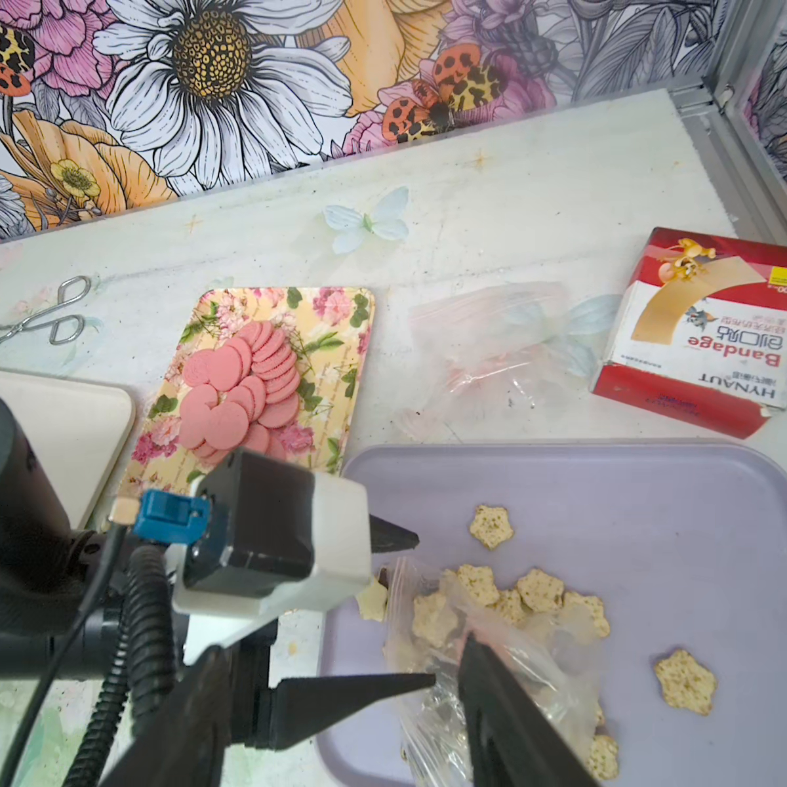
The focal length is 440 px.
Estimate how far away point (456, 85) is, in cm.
54.0
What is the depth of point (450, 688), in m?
0.287
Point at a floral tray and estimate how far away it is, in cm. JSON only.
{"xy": [321, 318], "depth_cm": 45.7}
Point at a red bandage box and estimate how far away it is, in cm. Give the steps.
Pixel: (714, 304)
Edges: (682, 420), (737, 240)
Span in the image = √((737 - 682)² + (420 - 240)²) = 188 px
Physical span ≈ 13.9 cm
Distance from the camera = focal length · physical span / span in the image = 440 · 13.9 / 188 = 32.5 cm
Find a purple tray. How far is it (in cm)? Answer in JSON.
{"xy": [670, 528], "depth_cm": 30.1}
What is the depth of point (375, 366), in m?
0.418
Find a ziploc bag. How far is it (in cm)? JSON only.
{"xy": [548, 651], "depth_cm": 28.3}
